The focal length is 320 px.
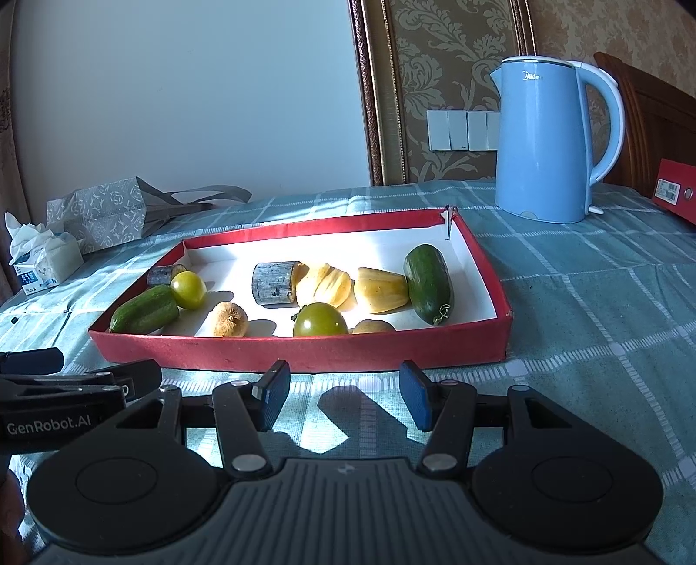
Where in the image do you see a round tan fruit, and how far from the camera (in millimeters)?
(229,320), 214 millimeters

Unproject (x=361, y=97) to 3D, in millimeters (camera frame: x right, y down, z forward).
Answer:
(32, -383, 570)

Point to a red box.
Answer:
(676,191)

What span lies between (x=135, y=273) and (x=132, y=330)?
0.22 meters

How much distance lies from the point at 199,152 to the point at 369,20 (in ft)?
1.63

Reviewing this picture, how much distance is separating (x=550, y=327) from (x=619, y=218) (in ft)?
1.16

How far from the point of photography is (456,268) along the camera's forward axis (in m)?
0.28

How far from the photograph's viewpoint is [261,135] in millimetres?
664

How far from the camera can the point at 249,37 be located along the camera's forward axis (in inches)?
21.74

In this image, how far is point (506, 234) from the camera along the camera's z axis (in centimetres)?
34.9

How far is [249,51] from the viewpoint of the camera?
570mm

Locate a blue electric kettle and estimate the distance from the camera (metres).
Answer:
[543,143], 0.339 metres

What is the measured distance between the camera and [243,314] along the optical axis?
224mm

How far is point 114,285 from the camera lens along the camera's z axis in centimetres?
35.8

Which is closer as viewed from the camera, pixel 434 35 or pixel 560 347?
pixel 560 347

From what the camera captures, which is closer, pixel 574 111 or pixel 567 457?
pixel 567 457

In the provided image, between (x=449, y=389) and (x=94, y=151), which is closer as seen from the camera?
(x=449, y=389)

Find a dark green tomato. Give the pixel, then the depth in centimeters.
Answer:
(320, 320), 19.0 centimeters

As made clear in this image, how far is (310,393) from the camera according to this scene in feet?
0.60

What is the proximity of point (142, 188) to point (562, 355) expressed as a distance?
0.63 metres

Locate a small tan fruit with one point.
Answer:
[373,327]

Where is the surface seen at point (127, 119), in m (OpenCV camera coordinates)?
(-0.592, -0.460, 0.650)
